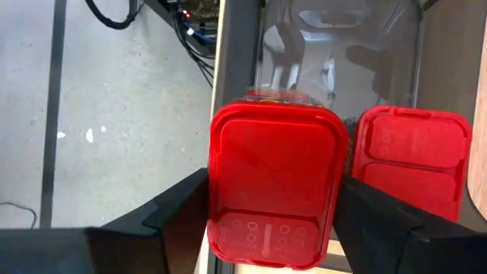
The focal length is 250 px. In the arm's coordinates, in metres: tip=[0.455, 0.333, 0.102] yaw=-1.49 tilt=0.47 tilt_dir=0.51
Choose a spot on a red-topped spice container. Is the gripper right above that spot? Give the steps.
Red-topped spice container: at (270, 183)
Going straight down, the gripper lands at: (268, 182)
Error right in the image: about 0.004 m
Error up in the image: about 0.002 m
Image right, in the arm's axes = (cos(yaw), sin(yaw)) = (cos(-1.49), sin(-1.49)) = (0.081, -0.997)
Image up, in the arm's axes = (-sin(yaw), cos(yaw)) = (0.997, 0.081)
Move = error right * image right + error up * image up = 0.004 * (0.081, -0.997) + 0.002 * (0.997, 0.081) = (0.002, -0.004) m
Target = tip + move = (0.455, 0.333) + (0.002, -0.004) = (0.457, 0.329) m
Distance to move = sqrt(0.002^2 + (-0.004)^2) = 0.004 m
Lined up (within 0.02 m)? 0.004 < 0.02, so yes
